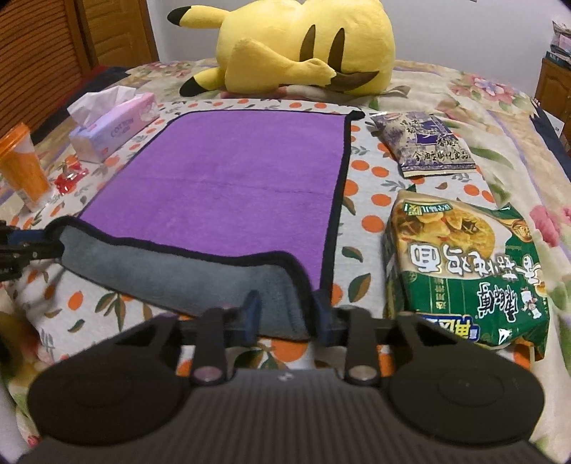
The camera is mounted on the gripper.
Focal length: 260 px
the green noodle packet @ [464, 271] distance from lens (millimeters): 144
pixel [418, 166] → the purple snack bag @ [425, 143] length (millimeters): 35
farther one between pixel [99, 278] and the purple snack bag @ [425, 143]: purple snack bag @ [425, 143]
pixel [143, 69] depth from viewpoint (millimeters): 728
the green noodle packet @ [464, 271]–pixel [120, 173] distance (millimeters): 398
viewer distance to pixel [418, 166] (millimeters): 270
